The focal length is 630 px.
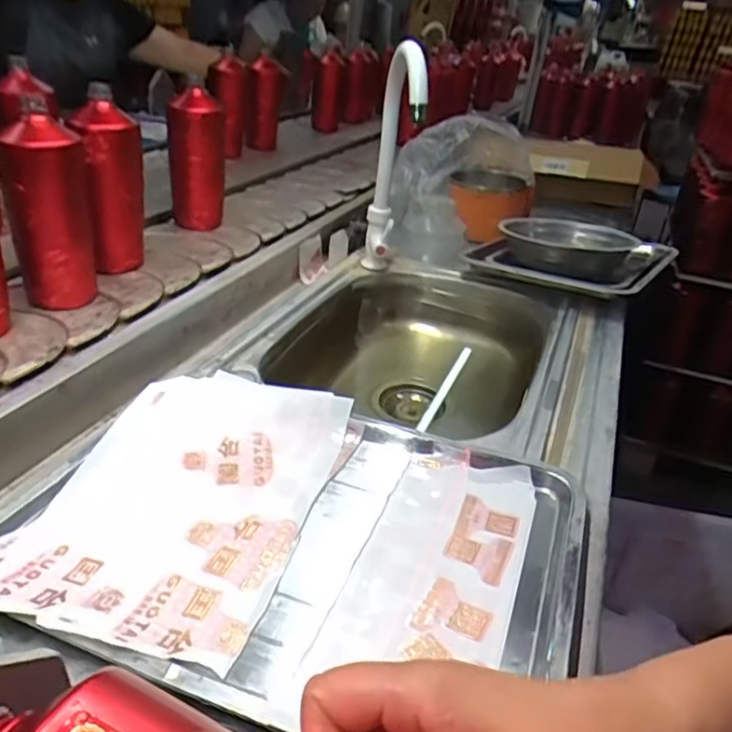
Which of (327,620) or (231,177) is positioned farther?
(231,177)

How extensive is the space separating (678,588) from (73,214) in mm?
1211

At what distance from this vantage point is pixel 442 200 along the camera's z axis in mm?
967

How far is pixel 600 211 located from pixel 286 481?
3.820 feet

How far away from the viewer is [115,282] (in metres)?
0.766

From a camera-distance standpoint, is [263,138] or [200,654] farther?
[263,138]

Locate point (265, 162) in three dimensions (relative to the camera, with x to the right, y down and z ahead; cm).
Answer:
(-21.9, -44.4, 138.1)

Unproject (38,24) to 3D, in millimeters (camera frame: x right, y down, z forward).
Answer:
(-809, -843, 1562)

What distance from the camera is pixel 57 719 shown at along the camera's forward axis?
211mm

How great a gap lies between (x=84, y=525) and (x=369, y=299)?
61.1 centimetres

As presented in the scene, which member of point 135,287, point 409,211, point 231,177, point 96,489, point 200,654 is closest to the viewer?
point 200,654

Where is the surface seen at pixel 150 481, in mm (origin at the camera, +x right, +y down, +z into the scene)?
(-170, 91, 499)

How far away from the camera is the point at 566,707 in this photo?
0.213 meters

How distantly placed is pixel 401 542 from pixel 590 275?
615 mm

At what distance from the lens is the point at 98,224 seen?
73.4 centimetres

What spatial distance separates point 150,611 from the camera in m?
0.393

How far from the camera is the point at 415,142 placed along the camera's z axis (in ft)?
3.595

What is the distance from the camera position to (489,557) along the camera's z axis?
455 millimetres

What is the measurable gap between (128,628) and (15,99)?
0.744m

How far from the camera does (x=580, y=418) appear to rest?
2.051 ft

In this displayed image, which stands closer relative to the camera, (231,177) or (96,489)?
(96,489)

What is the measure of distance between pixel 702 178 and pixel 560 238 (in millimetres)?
751

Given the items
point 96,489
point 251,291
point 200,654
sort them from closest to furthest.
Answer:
point 200,654, point 96,489, point 251,291
